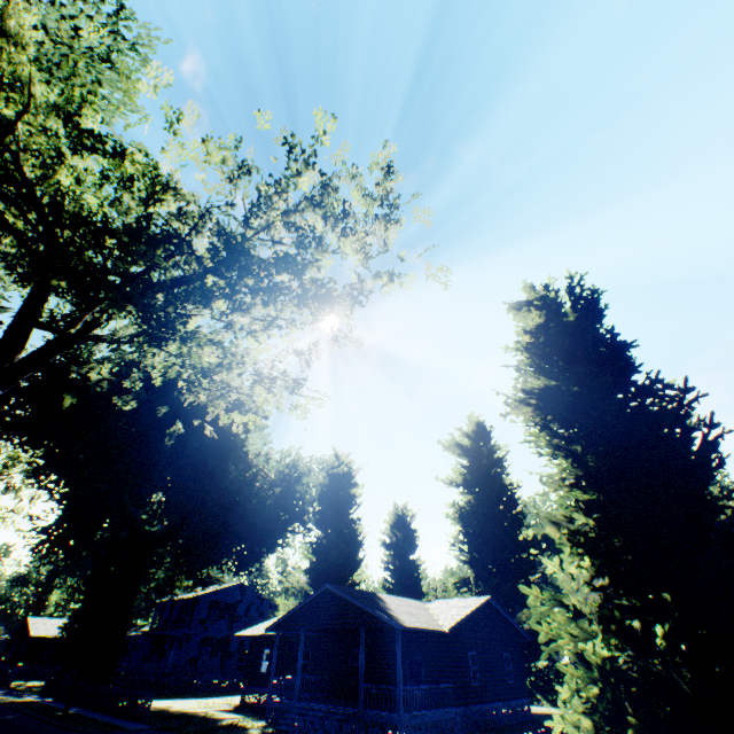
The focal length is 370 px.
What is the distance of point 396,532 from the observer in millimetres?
41594

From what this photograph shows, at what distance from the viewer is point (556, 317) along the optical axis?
14.0 metres

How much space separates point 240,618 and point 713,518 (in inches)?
1987

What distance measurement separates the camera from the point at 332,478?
3506 centimetres

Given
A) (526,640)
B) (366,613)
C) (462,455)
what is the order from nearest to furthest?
(366,613) < (526,640) < (462,455)

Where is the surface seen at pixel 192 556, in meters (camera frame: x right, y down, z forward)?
(-16.05, 17.42, 33.69)

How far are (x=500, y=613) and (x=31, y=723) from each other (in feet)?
95.3

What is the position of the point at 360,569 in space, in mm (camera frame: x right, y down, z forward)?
(-601, 19287, 34969)

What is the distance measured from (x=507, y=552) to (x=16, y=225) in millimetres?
36720

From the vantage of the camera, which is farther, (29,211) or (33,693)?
(33,693)

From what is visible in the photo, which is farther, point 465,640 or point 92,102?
point 465,640

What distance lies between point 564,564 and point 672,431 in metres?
5.22

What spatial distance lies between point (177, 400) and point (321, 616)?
64.4 ft

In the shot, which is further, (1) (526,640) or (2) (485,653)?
(1) (526,640)

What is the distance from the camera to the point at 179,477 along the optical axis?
101ft

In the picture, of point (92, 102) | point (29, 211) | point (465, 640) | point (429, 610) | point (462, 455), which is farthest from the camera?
point (462, 455)

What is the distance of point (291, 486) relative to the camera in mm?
35625

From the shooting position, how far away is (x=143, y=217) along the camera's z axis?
5.02m

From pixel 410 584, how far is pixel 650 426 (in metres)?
33.9

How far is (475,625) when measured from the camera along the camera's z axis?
24531 millimetres

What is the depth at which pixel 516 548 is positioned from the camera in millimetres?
32875

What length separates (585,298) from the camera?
44.8 ft

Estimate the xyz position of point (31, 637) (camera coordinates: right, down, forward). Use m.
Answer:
(-45.85, 36.91, 50.16)
